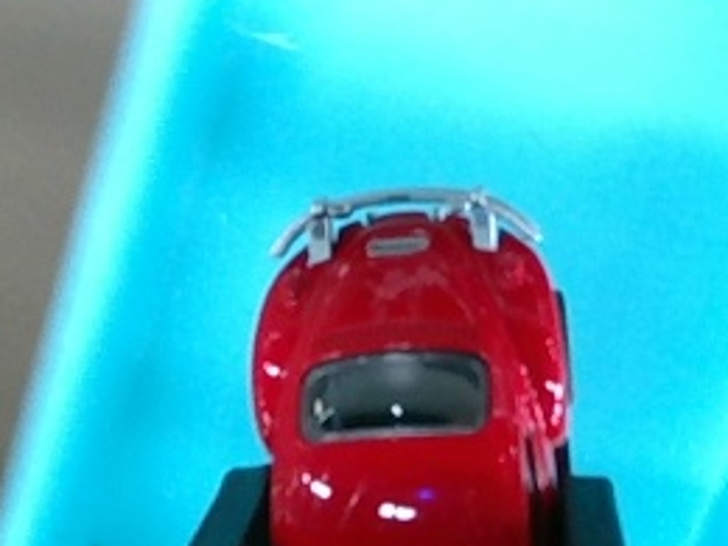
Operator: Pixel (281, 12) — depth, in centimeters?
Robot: Along the camera's viewing axis, pixel (281, 12) is 35.2 centimeters out.
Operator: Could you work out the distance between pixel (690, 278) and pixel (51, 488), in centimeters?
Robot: Pixel (690, 278) and pixel (51, 488) are 21.8 centimeters apart.
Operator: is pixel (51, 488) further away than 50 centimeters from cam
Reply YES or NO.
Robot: NO.
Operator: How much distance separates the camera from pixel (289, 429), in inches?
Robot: Pixel (289, 429) has a depth from the camera of 5.7 inches.
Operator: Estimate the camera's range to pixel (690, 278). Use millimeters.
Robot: Pixel (690, 278) appears at a camera distance of 381 millimeters.
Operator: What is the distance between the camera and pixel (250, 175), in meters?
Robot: Measured from the camera, pixel (250, 175) is 0.369 meters away.
